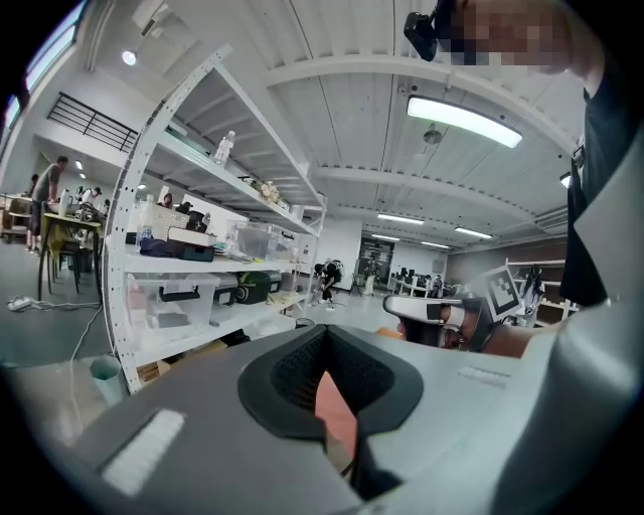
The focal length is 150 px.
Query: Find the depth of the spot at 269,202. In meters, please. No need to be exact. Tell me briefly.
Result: About 0.9 m.
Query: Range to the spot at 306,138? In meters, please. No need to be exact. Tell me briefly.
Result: It's roughly 2.0 m from the lens.
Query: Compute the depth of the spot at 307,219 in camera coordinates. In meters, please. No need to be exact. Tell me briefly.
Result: The spot at 307,219 sits about 5.9 m away.
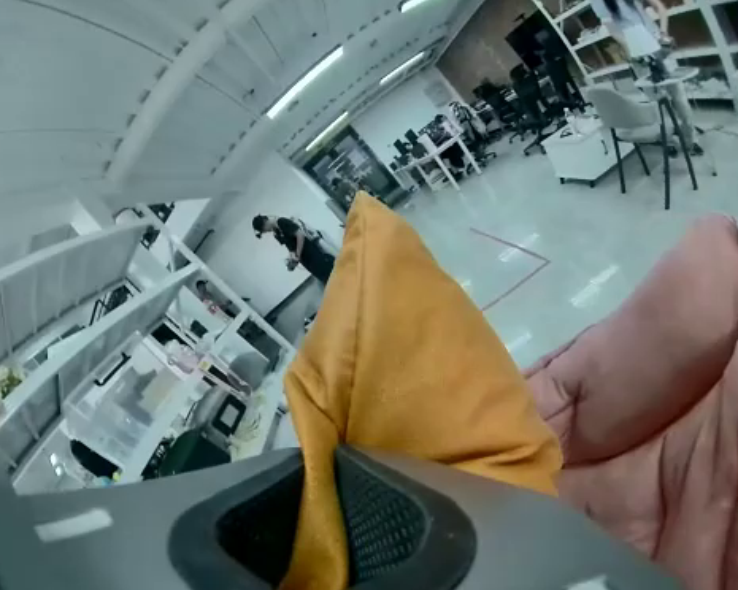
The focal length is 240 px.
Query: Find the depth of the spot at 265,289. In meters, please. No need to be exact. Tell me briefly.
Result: About 5.0 m.
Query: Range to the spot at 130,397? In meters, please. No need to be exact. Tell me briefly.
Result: It's roughly 0.6 m from the lens.
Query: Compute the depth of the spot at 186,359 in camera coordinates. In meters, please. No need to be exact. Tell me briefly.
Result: The spot at 186,359 sits about 0.9 m away.
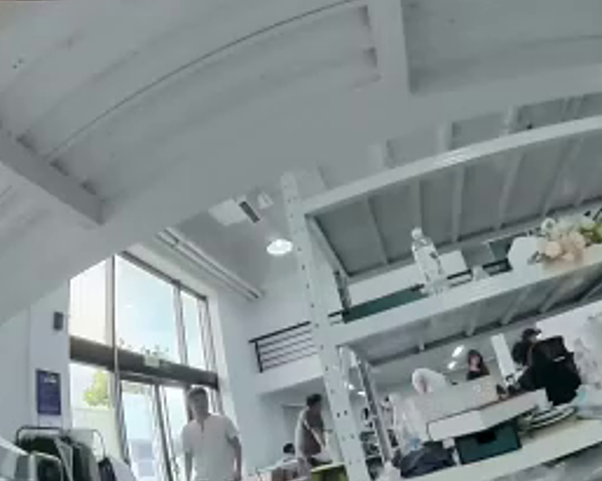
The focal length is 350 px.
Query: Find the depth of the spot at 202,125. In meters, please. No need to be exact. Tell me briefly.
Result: About 2.0 m.
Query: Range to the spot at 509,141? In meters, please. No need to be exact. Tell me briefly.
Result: It's roughly 1.0 m from the lens.
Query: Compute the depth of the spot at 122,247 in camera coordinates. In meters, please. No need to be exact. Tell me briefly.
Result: The spot at 122,247 sits about 2.3 m away.
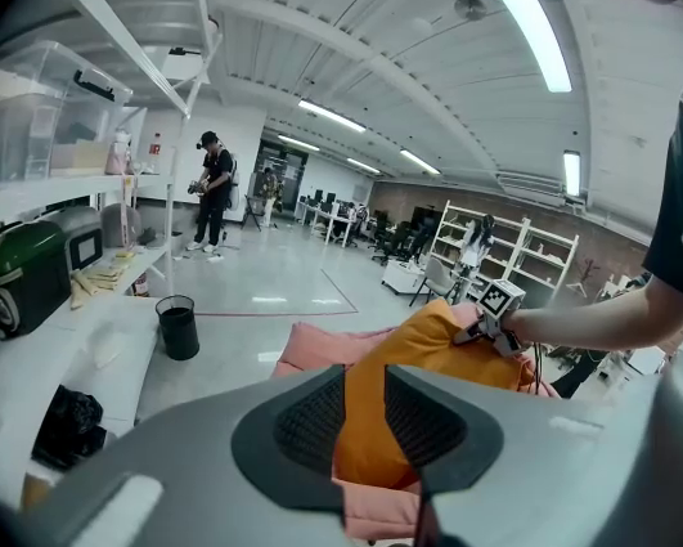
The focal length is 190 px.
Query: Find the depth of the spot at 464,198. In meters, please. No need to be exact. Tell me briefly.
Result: About 4.1 m.
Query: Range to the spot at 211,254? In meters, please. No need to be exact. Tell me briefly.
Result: It's roughly 2.5 m from the lens.
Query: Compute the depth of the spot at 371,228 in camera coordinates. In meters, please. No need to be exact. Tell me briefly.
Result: The spot at 371,228 sits about 5.6 m away.
